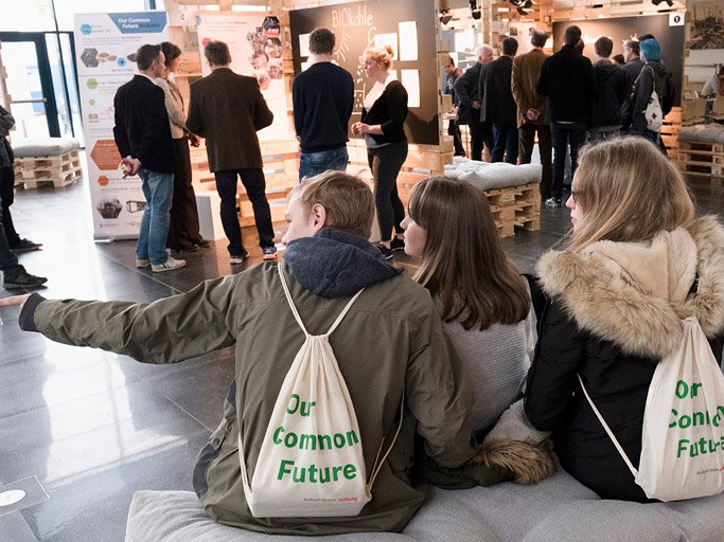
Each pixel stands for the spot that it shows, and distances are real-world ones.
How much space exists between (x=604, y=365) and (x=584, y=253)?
27 cm

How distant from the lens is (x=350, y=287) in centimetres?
181

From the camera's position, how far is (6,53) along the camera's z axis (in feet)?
53.0

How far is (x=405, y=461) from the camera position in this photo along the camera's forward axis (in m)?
1.95

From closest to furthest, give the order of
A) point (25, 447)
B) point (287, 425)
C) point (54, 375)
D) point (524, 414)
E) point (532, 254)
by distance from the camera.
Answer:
point (287, 425) → point (524, 414) → point (25, 447) → point (54, 375) → point (532, 254)

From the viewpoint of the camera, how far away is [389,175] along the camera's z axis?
6248mm

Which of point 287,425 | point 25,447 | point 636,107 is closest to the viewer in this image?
point 287,425

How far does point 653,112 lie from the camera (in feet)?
28.4

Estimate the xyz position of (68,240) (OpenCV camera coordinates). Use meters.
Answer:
(-2.83, -0.29, 7.66)

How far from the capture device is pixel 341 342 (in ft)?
5.89

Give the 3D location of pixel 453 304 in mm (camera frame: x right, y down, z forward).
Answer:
(248, 91, 2147)

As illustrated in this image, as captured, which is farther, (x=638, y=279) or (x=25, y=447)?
(x=25, y=447)

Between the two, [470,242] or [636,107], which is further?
[636,107]

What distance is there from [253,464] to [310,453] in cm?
16

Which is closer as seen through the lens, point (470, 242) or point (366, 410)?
point (366, 410)

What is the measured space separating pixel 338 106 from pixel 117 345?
432 centimetres

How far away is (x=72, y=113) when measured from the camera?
56.7 feet

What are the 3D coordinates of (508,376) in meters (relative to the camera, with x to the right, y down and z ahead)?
(0.41, 0.30, 2.24)

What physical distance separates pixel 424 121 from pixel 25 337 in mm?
3487

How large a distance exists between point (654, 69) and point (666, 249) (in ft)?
24.6

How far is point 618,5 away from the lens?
10896 mm

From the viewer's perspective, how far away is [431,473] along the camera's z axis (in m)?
2.06

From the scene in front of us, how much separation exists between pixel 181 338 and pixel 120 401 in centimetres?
201
